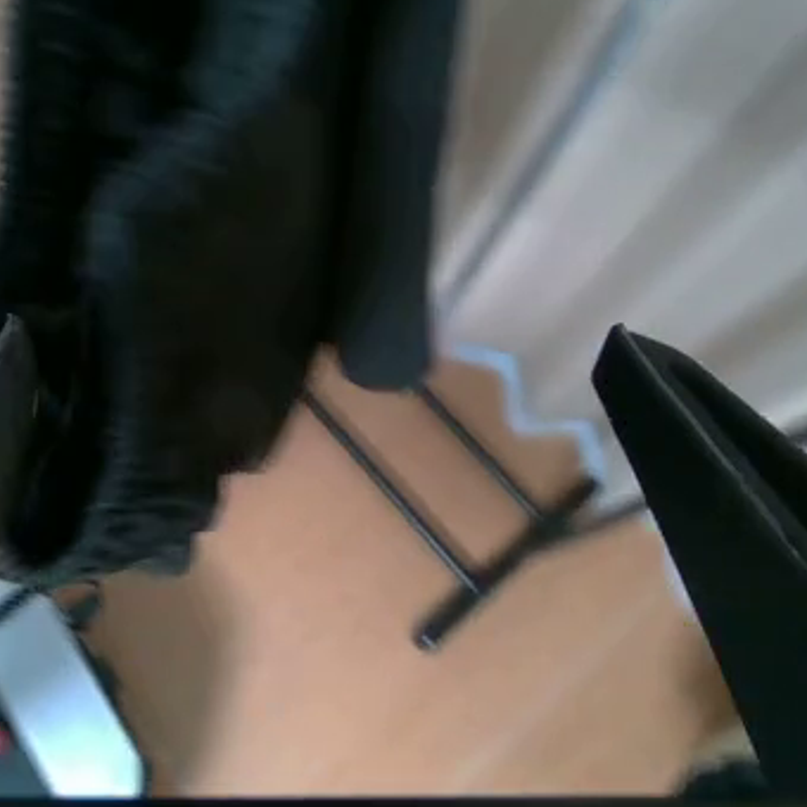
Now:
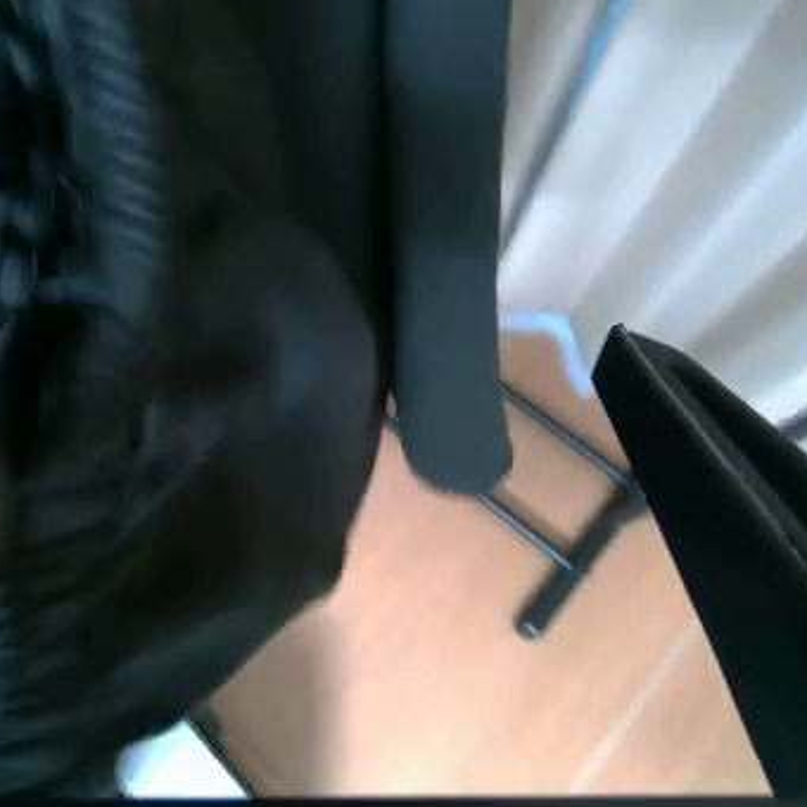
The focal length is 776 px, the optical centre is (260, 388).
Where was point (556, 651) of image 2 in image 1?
[448, 665]
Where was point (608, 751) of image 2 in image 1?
[483, 762]
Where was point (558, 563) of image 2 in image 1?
[465, 585]
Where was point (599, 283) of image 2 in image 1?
[555, 323]
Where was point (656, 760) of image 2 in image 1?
[523, 781]
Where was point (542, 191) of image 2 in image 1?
[513, 228]
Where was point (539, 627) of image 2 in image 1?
[436, 641]
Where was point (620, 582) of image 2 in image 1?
[521, 609]
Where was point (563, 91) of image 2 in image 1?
[547, 137]
